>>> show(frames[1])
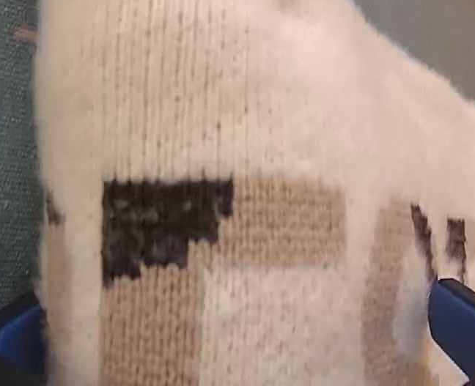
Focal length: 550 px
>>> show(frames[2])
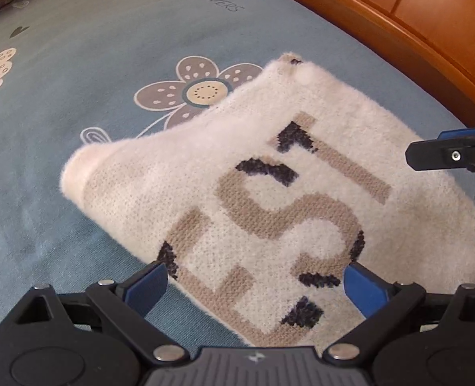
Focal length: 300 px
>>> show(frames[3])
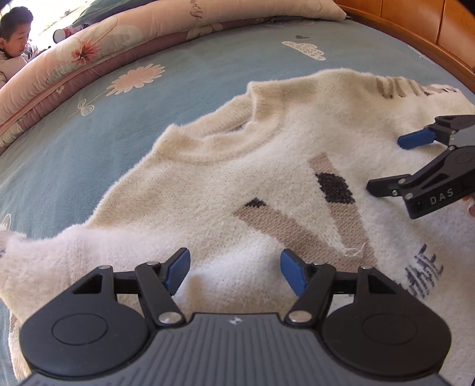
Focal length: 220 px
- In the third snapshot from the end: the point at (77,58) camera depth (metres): 0.093
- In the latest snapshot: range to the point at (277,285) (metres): 0.151
